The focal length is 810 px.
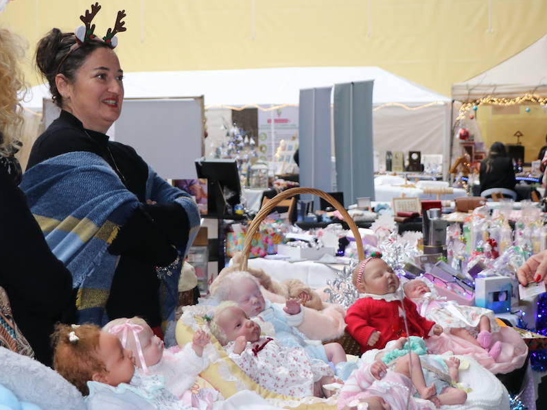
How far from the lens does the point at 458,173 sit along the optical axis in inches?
393

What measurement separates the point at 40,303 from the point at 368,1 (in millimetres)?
12811

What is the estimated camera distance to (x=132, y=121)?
5323 mm

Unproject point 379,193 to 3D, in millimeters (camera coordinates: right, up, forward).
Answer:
(1067, 114, 8183)

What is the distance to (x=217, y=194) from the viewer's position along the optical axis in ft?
13.9

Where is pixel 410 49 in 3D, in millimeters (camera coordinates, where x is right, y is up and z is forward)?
(2339, 2660, 13683)

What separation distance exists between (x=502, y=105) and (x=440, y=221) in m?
9.19

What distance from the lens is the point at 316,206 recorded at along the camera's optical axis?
20.5 feet

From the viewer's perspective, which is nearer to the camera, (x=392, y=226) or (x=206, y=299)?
(x=206, y=299)

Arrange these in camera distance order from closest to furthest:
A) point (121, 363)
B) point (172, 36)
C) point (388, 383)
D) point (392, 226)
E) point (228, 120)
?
point (121, 363)
point (388, 383)
point (392, 226)
point (228, 120)
point (172, 36)

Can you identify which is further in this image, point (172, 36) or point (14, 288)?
point (172, 36)

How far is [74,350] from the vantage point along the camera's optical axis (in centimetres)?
157

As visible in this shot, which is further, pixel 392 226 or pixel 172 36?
pixel 172 36

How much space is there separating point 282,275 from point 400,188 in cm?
442

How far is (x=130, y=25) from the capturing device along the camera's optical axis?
49.0 ft

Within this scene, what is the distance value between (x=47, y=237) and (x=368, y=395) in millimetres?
935

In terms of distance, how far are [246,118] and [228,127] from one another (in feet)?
1.01

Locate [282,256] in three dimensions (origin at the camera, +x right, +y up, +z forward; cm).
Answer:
(5, -26, 419)

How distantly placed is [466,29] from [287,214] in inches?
373

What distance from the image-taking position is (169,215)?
2325 millimetres

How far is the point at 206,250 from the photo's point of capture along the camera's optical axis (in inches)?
159

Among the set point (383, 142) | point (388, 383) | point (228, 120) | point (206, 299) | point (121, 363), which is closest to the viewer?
point (121, 363)

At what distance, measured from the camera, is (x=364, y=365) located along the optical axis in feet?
7.31
